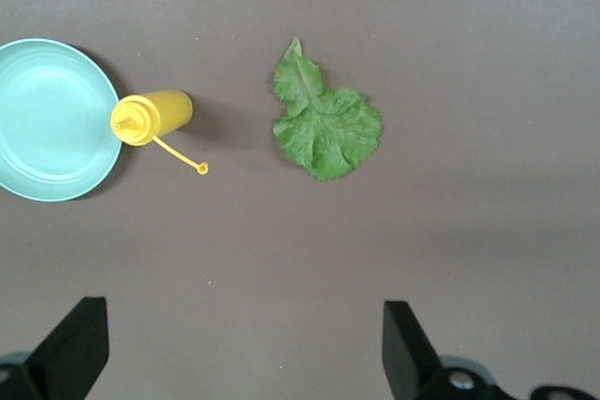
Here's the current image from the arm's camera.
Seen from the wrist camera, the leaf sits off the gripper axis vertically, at 2.3 centimeters up.
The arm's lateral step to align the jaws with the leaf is 7.4 centimeters right.
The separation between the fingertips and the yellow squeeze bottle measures 29.8 centimeters.
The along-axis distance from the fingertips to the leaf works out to 40.7 centimeters.
